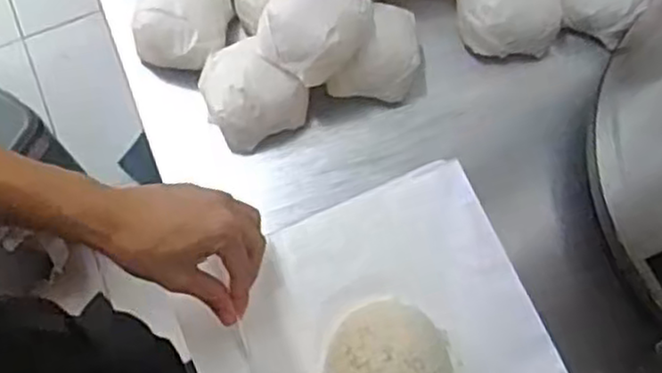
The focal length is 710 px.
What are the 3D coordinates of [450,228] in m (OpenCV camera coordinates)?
(0.095, 0.033, 0.569)

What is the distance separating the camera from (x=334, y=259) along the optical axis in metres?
0.578

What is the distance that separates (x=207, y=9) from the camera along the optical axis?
23.46 inches

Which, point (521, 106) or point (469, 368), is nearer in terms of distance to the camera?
point (469, 368)

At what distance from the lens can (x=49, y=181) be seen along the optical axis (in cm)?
42.3

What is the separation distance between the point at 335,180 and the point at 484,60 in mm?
177

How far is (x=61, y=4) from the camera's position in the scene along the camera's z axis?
1.579 m

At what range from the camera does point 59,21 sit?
1578 mm

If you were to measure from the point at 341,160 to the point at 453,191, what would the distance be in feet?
0.319

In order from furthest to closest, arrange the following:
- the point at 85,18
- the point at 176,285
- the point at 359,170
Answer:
the point at 85,18
the point at 359,170
the point at 176,285

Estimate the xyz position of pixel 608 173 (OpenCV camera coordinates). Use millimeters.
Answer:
(216, -10, 559)

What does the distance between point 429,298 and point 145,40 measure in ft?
1.019

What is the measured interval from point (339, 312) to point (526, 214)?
18.4 cm

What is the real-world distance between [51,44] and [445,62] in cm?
122.1

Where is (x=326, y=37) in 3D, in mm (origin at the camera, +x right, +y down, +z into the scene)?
(-3, -113, 542)

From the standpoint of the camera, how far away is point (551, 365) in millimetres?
531

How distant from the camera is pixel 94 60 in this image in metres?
1.648

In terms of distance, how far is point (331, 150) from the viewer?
1.988ft

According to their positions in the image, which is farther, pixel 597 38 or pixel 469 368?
pixel 597 38

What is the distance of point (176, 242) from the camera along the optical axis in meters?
0.463

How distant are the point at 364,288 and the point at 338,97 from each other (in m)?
0.166

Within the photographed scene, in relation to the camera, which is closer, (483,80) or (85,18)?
(483,80)

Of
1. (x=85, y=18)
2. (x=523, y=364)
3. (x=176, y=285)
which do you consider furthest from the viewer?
(x=85, y=18)
